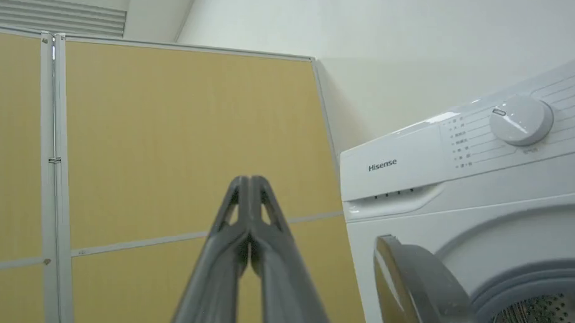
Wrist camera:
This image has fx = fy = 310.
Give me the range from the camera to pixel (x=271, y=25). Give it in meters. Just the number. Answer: 1.645
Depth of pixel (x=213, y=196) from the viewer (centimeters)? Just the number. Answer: 102.7
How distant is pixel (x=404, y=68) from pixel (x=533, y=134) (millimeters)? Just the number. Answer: 794
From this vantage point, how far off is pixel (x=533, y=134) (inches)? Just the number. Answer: 14.0
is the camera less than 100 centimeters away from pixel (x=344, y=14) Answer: No
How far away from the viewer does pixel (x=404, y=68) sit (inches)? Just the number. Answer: 42.8
